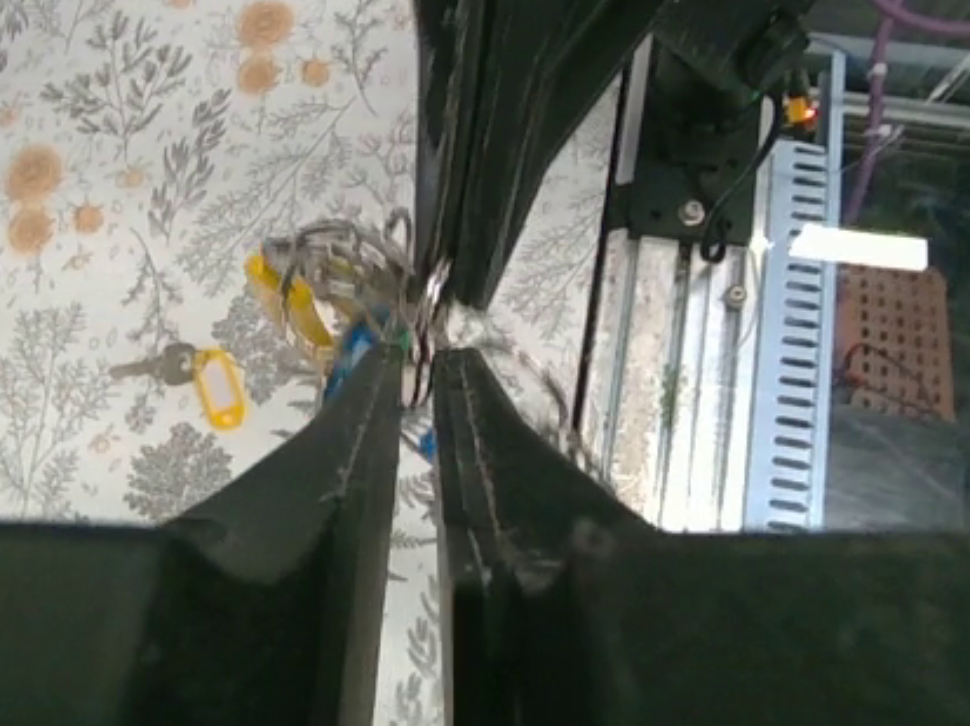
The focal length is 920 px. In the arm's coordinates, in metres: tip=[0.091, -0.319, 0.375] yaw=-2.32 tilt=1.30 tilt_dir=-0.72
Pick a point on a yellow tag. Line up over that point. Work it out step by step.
Yellow tag: pixel (221, 391)
Spot straight below the gripper: (410, 363)
Gap right in the image ≈ -0.146 m
Gap up in the image ≈ 0.098 m (as if seen from straight overhead; perspective puts the point's pixel below the landing spot)
Image right, in the arm's axes = (cos(yaw), sin(yaw)) = (cos(-2.32), sin(-2.32)) = (-0.681, -0.732)
Image up, in the arm's axes = (-sin(yaw), cos(yaw)) = (0.732, -0.681)
Move = gap right × image right + gap up × image up = -0.146 × (-0.681, -0.732) + 0.098 × (0.732, -0.681) = (0.171, 0.040) m
New position = tip + move = (0.091, -0.319) + (0.171, 0.040) = (0.262, -0.279) m
Distance to move = √(0.171² + 0.040²) = 0.176 m
Lined up already (within 0.02 m)? 0.176 ≥ 0.02, so no
